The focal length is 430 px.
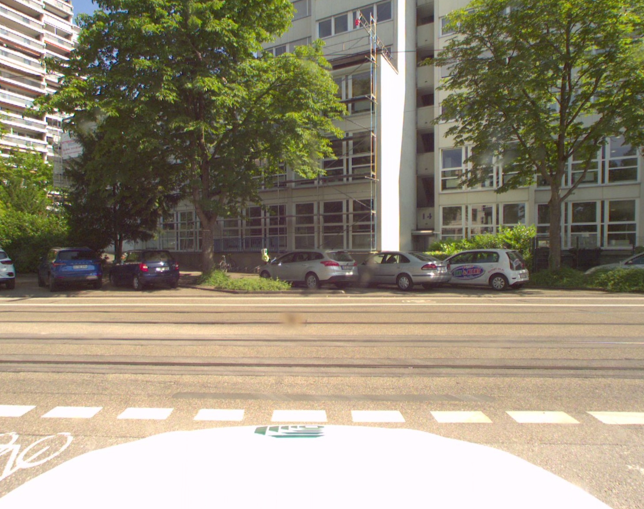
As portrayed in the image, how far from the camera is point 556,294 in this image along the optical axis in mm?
14593

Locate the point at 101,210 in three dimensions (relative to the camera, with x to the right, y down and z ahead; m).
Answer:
(-10.32, -2.04, 19.09)

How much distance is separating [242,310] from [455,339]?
5.13 m

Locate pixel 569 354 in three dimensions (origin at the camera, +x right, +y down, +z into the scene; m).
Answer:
(3.36, 1.36, 6.22)

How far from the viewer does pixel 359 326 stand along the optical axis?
8.11m

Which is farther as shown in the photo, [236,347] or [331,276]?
[331,276]

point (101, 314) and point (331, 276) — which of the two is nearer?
point (101, 314)

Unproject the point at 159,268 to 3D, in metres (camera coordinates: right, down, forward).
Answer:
(-5.87, 0.50, 14.83)

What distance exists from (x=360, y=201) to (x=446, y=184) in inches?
334

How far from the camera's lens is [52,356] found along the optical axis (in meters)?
5.60

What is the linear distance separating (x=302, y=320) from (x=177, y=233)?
23.6 meters

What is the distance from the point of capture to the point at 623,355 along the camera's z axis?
6.09 m

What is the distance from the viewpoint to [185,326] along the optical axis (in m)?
8.03

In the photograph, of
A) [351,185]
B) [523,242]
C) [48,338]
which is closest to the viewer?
[48,338]

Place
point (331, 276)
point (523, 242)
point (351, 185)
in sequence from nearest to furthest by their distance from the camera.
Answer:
point (331, 276) → point (523, 242) → point (351, 185)

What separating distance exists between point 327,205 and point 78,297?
14696mm

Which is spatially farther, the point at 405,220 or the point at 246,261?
the point at 405,220

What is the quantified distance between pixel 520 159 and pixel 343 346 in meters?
16.3

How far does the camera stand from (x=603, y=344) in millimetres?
6820

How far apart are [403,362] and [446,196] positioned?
24901mm

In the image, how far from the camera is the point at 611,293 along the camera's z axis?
582 inches

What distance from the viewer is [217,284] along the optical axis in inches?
646

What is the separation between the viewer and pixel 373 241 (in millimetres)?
23920
